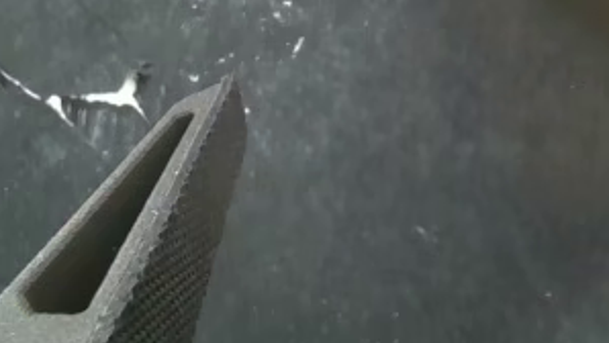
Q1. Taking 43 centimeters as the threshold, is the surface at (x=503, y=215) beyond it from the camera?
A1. no

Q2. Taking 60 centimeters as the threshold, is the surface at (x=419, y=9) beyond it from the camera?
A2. no

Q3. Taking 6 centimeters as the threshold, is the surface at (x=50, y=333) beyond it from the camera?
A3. yes

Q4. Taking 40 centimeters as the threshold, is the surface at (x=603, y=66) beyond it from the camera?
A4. no

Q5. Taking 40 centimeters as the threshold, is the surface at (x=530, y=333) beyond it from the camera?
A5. no

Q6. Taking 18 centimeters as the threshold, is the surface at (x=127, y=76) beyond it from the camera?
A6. yes

